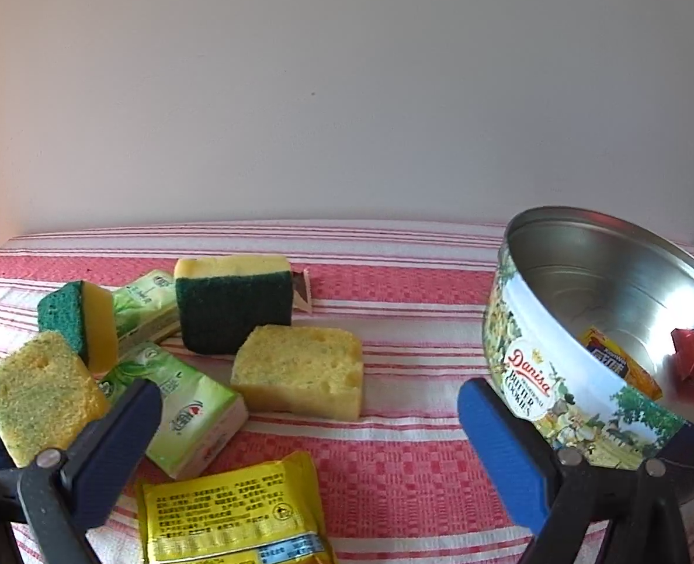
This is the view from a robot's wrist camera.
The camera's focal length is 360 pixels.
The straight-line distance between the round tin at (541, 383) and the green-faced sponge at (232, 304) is 17.4 centimetres.
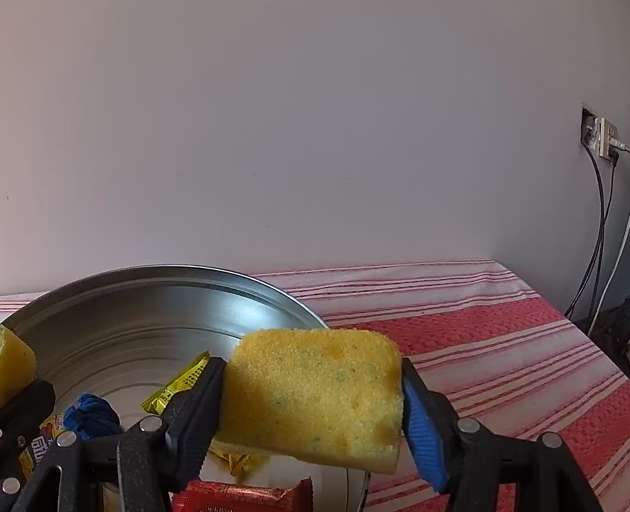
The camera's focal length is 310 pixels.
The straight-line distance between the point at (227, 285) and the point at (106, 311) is 11.5 centimetres.
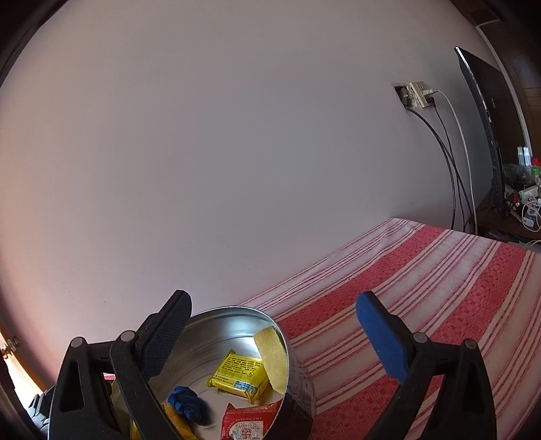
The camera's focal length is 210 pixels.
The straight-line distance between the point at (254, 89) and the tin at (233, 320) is 40.6 centimetres.
